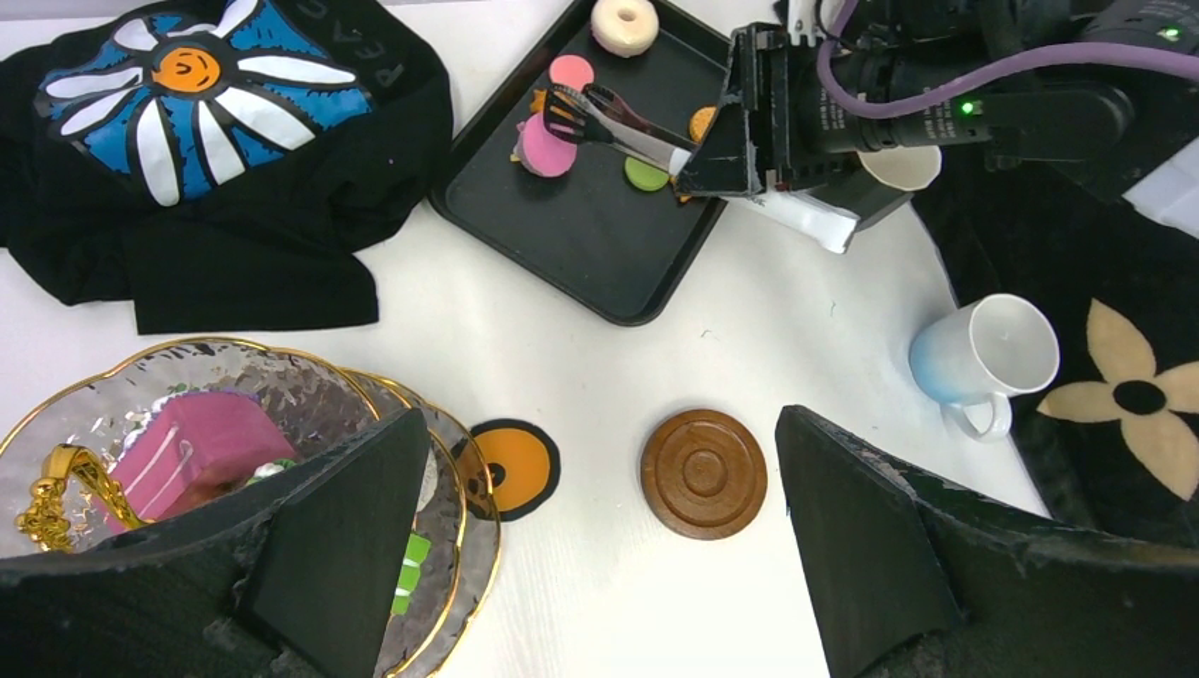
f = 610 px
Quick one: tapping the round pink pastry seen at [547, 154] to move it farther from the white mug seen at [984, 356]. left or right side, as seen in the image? right
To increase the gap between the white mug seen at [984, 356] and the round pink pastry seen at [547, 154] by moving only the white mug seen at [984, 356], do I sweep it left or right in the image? right
